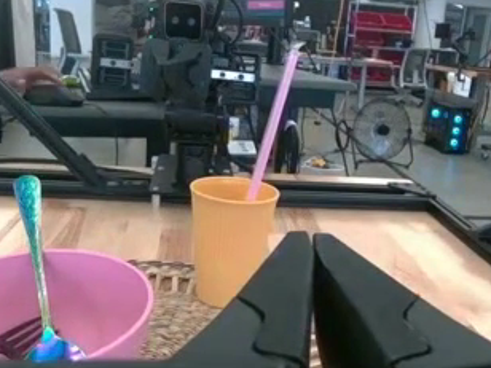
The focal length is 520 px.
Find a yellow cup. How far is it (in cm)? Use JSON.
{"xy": [231, 220], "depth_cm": 43.8}
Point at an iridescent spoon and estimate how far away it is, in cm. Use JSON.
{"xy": [58, 344], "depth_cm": 33.8}
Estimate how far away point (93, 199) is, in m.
0.74
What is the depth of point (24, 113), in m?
0.70
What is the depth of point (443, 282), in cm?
58.0
